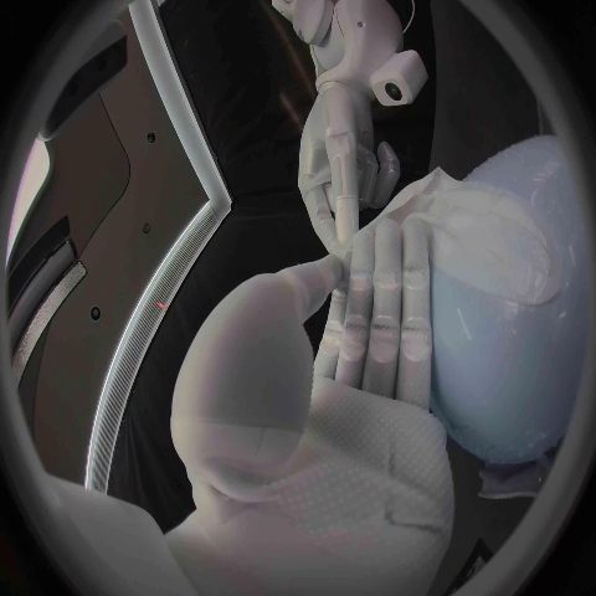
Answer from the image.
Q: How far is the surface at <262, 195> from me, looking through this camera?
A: roughly 122.9 cm
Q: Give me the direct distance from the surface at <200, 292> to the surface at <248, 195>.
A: roughly 77.2 cm
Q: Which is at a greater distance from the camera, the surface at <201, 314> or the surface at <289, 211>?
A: the surface at <289, 211>
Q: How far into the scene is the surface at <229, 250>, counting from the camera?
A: roughly 104.8 cm
